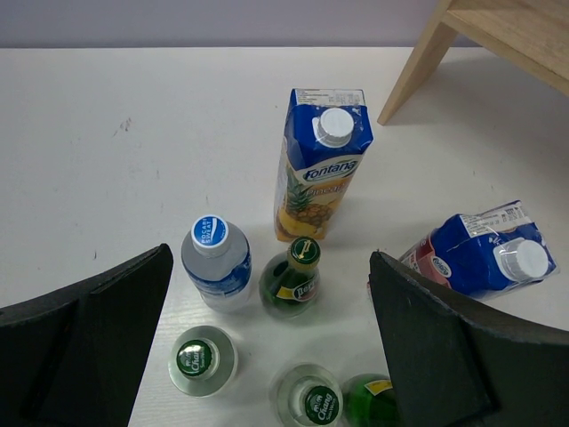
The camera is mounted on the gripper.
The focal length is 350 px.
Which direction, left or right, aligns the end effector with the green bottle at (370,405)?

right

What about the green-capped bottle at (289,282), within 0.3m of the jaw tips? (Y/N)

Y

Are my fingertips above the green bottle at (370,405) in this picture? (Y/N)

Y

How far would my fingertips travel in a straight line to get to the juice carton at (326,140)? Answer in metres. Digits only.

0.170

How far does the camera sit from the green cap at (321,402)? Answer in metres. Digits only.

0.264

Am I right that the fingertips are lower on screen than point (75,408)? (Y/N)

N

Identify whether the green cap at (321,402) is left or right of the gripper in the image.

right

